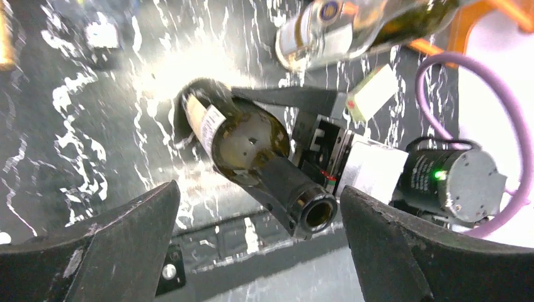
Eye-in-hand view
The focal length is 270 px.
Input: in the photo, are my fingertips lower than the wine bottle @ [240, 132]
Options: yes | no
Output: yes
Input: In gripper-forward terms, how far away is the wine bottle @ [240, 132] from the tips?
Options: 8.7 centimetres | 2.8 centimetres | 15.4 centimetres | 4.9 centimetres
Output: 8.7 centimetres
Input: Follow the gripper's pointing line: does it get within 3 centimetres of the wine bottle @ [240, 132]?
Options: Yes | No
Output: No
